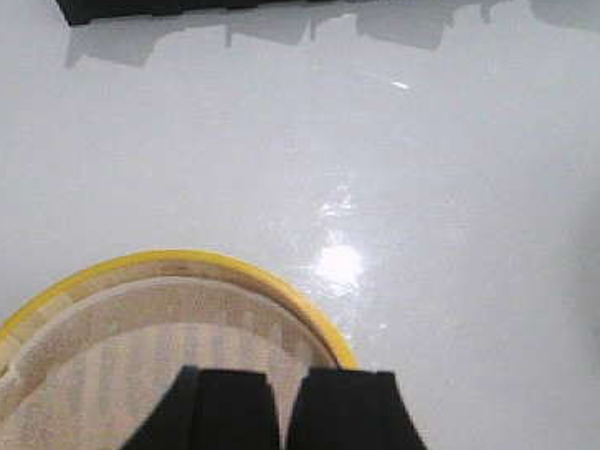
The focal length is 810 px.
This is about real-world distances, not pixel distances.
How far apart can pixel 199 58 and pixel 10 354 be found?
25.7 cm

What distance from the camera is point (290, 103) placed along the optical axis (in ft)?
1.827

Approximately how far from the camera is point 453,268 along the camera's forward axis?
1.564 ft

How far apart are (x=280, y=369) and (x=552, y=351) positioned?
0.488 ft

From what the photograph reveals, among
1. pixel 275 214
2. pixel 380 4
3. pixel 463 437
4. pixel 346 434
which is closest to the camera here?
pixel 346 434

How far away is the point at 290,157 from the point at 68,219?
151 millimetres

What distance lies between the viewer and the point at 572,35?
1.812ft

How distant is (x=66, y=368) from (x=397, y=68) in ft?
0.960

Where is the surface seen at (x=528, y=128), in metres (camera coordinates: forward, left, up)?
(0.520, -0.145, 0.061)

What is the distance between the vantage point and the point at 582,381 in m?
0.433

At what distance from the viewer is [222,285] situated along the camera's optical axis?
0.442 m

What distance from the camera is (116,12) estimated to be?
0.612 meters

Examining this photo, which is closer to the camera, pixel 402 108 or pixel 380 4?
pixel 402 108

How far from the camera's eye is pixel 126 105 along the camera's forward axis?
0.575 meters

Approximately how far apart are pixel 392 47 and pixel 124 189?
0.209m

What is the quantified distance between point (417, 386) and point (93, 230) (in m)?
0.231

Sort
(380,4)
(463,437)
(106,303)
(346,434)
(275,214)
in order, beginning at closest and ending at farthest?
(346,434) < (463,437) < (106,303) < (275,214) < (380,4)

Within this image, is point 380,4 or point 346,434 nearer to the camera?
point 346,434

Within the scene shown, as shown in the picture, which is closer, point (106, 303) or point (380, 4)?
point (106, 303)

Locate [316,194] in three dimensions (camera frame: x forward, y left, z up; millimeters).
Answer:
(516, -11, 19)

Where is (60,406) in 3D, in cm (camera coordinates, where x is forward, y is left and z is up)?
(43.9, 13.1, -9.9)

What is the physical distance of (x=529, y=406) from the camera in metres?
0.430

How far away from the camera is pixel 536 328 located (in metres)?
0.451
